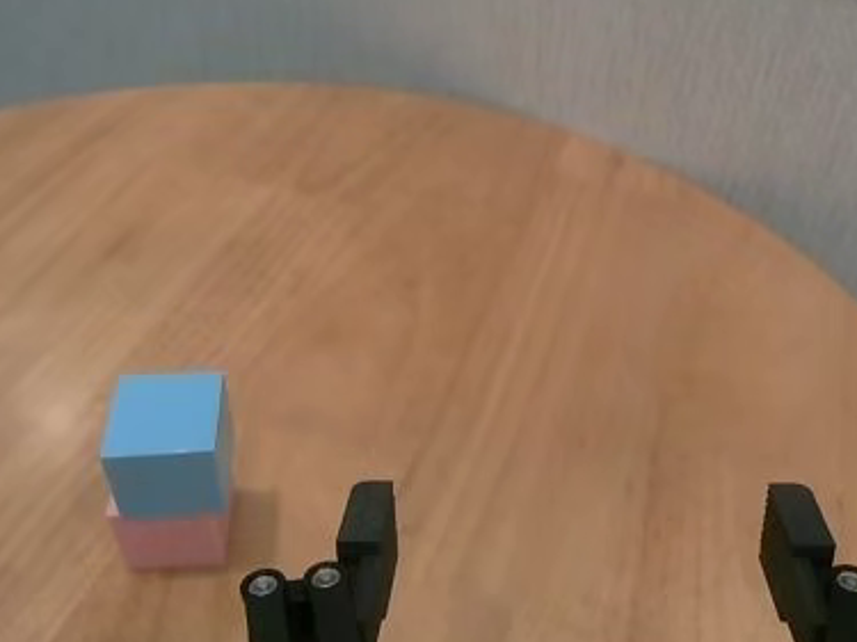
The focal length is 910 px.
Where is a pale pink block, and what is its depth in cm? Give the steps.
Location: (179, 540)
Endpoints: (115, 533), (226, 544)
Apparent span = √((226 − 115)² + (544 − 533)²) = 112 px
True span ≈ 3.2 cm
Distance = focal length × true span ÷ apparent span = 910 × 3.2 ÷ 112 = 26.0 cm
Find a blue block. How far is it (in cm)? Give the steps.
Location: (167, 430)
Endpoints: (166, 375), (166, 517)
Apparent span = 517 − 375 = 142 px
True span ≈ 4.1 cm
Distance = focal length × true span ÷ apparent span = 910 × 4.1 ÷ 142 = 26.3 cm
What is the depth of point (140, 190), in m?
0.430
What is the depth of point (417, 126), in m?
0.492
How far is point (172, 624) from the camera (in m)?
0.268
